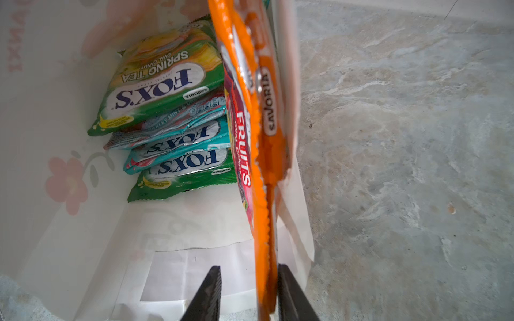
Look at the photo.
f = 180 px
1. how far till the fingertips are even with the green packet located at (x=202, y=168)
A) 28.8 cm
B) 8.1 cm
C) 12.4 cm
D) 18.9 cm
C) 12.4 cm
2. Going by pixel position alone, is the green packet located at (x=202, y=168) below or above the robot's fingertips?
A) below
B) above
B) above
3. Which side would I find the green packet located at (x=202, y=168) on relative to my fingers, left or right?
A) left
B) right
A) left
